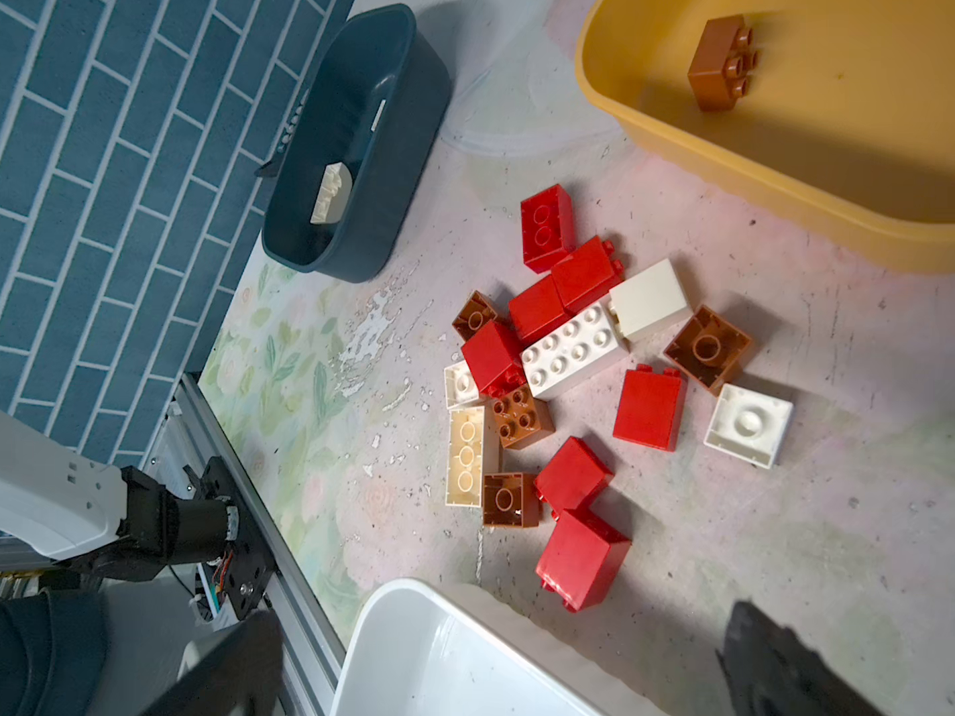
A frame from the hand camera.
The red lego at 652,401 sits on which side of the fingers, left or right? Right
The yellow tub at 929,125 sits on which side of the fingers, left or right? Right
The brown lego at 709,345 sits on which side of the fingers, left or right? Right
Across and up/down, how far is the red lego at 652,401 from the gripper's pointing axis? 9.0 centimeters to the right; 4.3 centimeters down
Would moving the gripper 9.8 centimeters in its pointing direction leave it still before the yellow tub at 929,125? Yep
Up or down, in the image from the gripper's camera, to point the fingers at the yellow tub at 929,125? Up
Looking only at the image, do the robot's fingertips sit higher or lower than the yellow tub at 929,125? Lower
